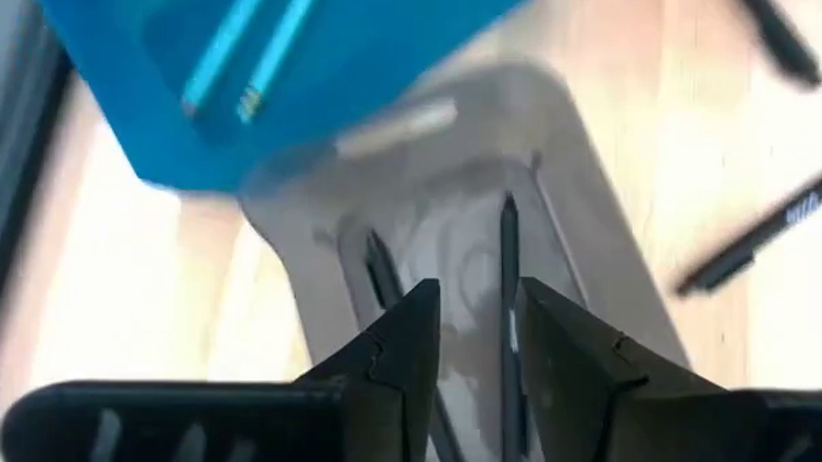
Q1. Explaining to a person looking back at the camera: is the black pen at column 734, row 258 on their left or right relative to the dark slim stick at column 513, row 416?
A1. Left.

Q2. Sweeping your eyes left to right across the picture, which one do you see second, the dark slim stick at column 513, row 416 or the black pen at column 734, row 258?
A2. The black pen.

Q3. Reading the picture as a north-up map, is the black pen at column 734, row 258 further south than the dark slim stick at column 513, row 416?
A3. No.

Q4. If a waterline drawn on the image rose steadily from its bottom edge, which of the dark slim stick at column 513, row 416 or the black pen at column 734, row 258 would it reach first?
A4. The dark slim stick.

